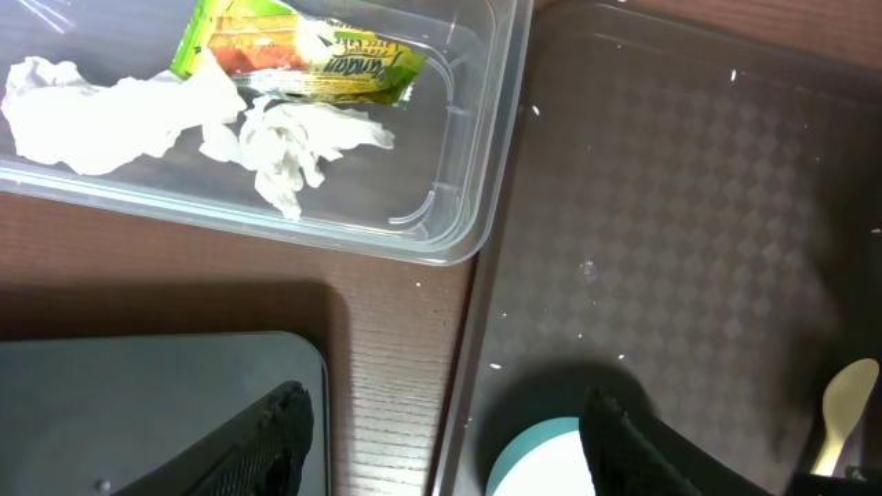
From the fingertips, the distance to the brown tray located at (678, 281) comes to twenty-four centimetres.
